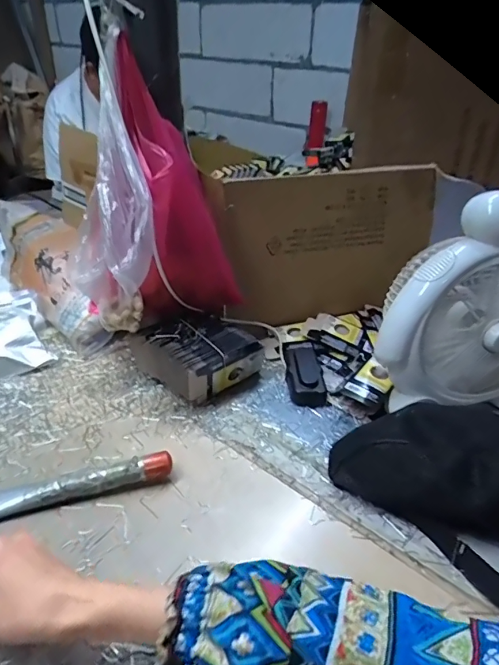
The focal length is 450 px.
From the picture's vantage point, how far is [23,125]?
7.433 feet

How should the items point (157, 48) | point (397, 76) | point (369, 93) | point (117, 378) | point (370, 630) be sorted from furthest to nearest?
1. point (369, 93)
2. point (397, 76)
3. point (117, 378)
4. point (157, 48)
5. point (370, 630)

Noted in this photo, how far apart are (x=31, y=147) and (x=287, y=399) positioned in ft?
7.619

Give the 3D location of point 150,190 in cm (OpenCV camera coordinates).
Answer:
(-11.3, -16.2, 51.1)

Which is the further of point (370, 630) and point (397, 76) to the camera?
point (397, 76)

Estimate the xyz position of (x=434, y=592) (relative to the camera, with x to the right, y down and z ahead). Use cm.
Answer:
(16.9, 23.8, 40.9)

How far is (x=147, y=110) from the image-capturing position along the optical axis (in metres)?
0.511

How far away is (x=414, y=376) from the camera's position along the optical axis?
1.817 feet

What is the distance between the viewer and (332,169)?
1.217 metres

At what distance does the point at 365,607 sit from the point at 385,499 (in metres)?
0.184

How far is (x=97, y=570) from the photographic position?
42.0cm

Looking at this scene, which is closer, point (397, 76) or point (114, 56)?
point (114, 56)

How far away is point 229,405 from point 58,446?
215 millimetres

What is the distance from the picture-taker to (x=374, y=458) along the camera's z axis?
1.492ft

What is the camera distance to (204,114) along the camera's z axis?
2.263 m

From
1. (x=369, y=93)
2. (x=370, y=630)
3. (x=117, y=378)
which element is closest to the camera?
(x=370, y=630)

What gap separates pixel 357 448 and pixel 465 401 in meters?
0.207

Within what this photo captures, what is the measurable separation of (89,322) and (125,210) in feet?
0.829

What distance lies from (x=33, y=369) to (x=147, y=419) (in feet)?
0.658

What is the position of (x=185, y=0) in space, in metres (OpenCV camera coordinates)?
(-0.286, -1.490, 2.006)

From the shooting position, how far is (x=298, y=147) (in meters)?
1.913

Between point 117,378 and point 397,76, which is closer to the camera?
point 117,378

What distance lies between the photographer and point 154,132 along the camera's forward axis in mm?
517
